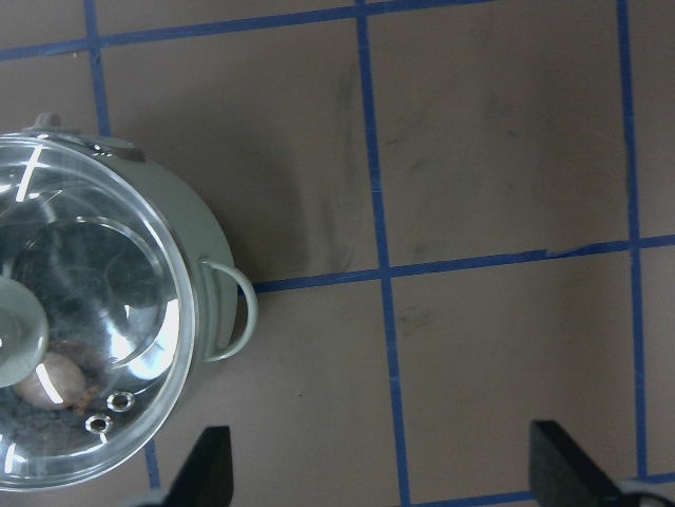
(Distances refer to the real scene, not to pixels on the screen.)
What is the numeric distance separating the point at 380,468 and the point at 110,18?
48.7 centimetres

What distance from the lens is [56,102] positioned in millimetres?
440

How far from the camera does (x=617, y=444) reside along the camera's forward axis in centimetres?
47.5

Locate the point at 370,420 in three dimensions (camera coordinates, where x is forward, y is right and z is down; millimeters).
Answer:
(471, 26, 165)

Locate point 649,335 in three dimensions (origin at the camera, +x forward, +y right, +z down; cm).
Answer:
(46.4, 29.1, 8.1)

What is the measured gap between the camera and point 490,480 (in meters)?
0.478

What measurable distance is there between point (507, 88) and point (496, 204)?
4.12 inches

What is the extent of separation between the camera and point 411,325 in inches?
18.18

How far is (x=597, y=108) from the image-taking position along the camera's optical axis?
442 mm

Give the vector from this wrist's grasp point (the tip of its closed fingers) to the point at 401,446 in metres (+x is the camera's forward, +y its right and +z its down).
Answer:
(0.314, 0.045, 0.130)

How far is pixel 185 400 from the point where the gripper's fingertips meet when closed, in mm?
232

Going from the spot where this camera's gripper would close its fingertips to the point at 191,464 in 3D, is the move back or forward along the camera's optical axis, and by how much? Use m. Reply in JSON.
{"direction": "back", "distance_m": 0.039}

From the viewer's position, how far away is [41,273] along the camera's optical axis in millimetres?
414

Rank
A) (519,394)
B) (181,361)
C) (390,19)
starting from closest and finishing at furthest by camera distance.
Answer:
(181,361), (390,19), (519,394)

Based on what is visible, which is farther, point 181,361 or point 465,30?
point 465,30

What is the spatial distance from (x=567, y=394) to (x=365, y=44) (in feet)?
1.244

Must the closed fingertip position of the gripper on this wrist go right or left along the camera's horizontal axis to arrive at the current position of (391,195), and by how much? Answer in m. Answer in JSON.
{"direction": "right", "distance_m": 0.033}

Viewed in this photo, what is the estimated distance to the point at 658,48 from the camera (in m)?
0.436

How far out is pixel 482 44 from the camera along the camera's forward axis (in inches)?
17.16

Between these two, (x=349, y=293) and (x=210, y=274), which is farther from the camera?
(x=349, y=293)

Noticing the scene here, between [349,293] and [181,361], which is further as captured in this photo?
[349,293]

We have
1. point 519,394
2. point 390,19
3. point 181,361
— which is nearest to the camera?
point 181,361

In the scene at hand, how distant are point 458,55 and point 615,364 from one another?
327 millimetres

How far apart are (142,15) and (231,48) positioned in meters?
0.083

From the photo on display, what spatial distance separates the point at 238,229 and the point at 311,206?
0.232 ft

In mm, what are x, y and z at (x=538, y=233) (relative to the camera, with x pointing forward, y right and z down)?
(453, 181, -15)

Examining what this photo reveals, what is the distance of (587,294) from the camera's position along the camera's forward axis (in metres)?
0.459
